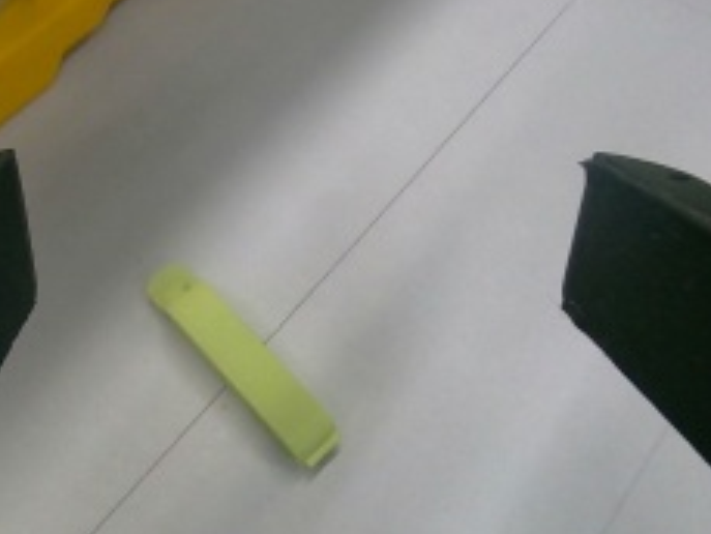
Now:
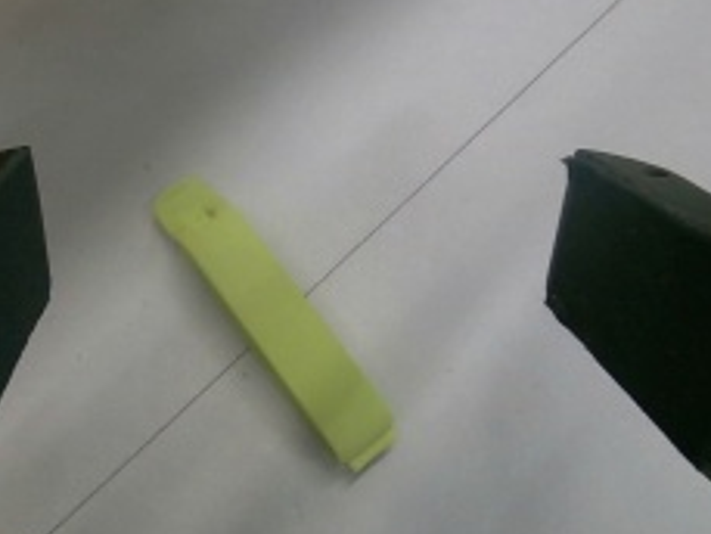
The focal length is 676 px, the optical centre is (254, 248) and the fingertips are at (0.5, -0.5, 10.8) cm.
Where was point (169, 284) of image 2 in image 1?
[161, 343]
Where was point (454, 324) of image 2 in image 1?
[382, 351]
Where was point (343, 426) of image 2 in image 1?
[297, 434]
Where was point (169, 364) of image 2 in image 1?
[166, 405]
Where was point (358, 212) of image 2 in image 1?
[301, 276]
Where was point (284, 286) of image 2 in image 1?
[245, 334]
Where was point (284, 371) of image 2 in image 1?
[248, 396]
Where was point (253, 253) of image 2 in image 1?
[221, 314]
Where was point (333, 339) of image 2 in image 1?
[285, 369]
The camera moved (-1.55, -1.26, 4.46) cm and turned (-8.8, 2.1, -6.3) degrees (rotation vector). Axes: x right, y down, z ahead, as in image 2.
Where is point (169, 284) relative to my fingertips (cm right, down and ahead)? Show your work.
Match in image 1: (161, 343)
Lens distortion: small
Without the rotation = (161, 343) rotated by (8.8, -2.1, 6.3) degrees = (132, 227)
Shift in y = 227 - 284 = -57 px
Pixels from centre = 227 - 248 = -21 px
Depth = (focal length × move down - pixels from centre × move ahead) / shift = (676 × (-1.26) - (-21) × 4.46) / (-57) = (-851.76 - (-93.66)) / (-57) = -758.1 / (-57) = 13.3 cm
Right of the camera = (x - centre x) × depth / focal length = (169 - 254) × 13.3 / 676 = -1.7 cm
Down from the camera = (y - centre y) × depth / focal length = (284 - 248) × 13.3 / 676 = 0.7 cm
Offset = (right, down, depth) - fingertips = (-1.7, 0.7, 13.3) - (0.5, -0.5, 10.8) = (-2.2, 1.2, 2.5) cm
Is that point where the fingertips would close? no
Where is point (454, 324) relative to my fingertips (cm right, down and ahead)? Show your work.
Match in image 1: (382, 351)
Lens distortion: small
Without the rotation = (382, 351) rotated by (8.8, -2.1, 6.3) degrees = (349, 258)
Shift in x = 349 - 454 = -105 px
Pixels from centre = 349 - 254 = 95 px
Depth = (focal length × move right - pixels from centre × move ahead) / shift = (676 × (-1.55) - 95 × 4.46) / (-105) = (-1047.8 - 423.7) / (-105) = -1471.5 / (-105) = 14.0 cm
Right of the camera = (x - centre x) × depth / focal length = (454 - 254) × 14.0 / 676 = 4.1 cm
Down from the camera = (y - centre y) × depth / focal length = (324 - 248) × 14.0 / 676 = 1.6 cm
Offset = (right, down, depth) - fingertips = (4.1, 1.6, 14.0) - (0.5, -0.5, 10.8) = (3.6, 2.1, 3.2) cm
Is that point where the fingertips would close? no
